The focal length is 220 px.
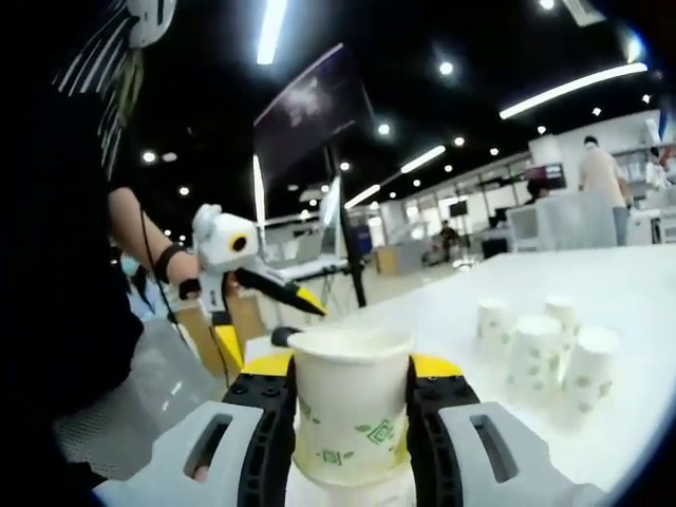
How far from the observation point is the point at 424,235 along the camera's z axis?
522.1 cm

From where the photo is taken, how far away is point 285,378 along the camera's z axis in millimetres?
80

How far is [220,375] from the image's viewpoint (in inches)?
61.14

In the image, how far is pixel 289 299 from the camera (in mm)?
308

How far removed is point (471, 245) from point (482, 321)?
508.2 centimetres

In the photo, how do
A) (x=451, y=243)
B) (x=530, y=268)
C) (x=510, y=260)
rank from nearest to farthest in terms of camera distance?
(x=530, y=268)
(x=510, y=260)
(x=451, y=243)

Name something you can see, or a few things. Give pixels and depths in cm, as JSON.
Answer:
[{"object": "cup", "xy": [350, 407], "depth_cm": 7.7}]

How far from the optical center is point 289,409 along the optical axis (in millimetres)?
71

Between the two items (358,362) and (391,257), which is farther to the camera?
(391,257)

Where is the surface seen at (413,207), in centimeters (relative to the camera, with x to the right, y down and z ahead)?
(161.5, -126.9, 543.9)

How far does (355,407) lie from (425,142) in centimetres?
470.2

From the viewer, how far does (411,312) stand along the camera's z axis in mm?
539

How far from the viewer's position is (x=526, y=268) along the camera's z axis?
61.0 centimetres

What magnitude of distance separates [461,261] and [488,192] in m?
1.869

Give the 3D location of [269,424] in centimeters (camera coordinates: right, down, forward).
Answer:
(-2.6, 5.5, 5.5)

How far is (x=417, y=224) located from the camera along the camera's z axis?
5226 mm

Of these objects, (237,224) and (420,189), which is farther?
(420,189)

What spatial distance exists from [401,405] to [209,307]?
266 mm
